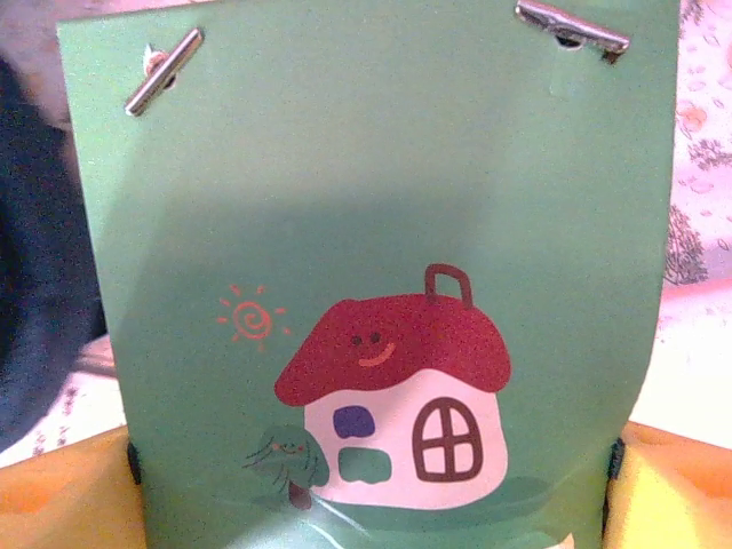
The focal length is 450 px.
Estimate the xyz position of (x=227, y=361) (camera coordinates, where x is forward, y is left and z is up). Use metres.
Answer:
(0.068, 0.022, -0.013)

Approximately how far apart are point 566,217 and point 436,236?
0.019 metres

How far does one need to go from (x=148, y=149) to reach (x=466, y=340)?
2.08 inches

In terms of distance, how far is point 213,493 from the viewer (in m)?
0.074

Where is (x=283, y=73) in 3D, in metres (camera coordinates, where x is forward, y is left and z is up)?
(0.059, 0.011, 0.027)

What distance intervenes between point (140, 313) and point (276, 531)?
4.2 cm

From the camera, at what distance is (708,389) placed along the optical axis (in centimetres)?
20.0

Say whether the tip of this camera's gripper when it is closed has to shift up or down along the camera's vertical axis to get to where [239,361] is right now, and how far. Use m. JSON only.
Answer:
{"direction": "up", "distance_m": 0.022}

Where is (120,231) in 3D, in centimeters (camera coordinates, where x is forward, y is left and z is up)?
(6.5, 3.6, 0.6)

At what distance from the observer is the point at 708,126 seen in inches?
9.50

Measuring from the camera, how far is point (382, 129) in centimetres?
6.0

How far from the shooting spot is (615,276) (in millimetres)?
65

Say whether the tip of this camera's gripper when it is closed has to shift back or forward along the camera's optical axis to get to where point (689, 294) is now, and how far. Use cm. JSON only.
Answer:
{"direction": "forward", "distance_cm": 11.9}

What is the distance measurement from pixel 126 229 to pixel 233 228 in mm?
16

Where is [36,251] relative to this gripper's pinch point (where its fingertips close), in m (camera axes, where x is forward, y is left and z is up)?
(0.086, 0.136, 0.045)

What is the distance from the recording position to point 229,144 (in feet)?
0.201

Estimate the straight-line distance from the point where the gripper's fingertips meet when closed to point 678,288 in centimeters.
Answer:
20.2

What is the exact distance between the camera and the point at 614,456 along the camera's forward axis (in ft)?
0.267

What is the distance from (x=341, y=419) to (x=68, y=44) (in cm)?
6.6

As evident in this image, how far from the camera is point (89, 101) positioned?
0.061m

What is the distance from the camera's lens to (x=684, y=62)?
0.246m

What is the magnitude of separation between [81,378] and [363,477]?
24.9 cm
